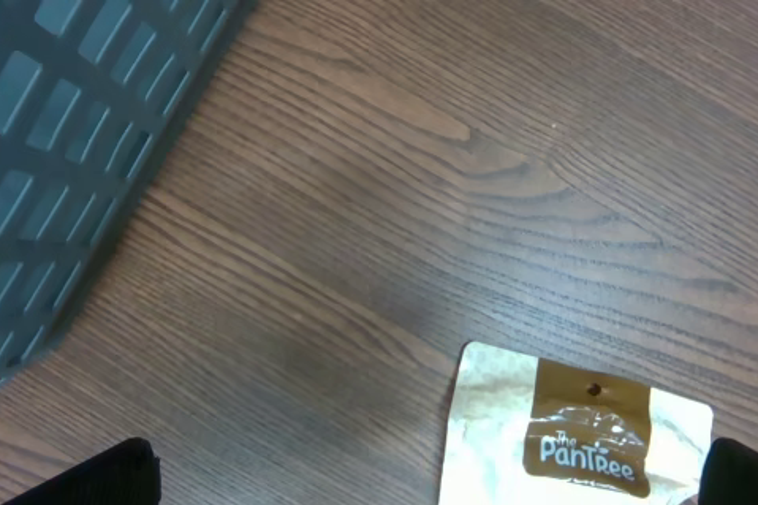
What move in the plane perpendicular to the gripper's axis makes the tool tip face the grey basket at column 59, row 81 head-on? Roughly is fine.
Answer: 122 mm left and 59 mm up, then it's aligned.
What forward advance puts the fingertips level with the grey basket? Roughly is fine.
Answer: The grey basket: 114 mm.
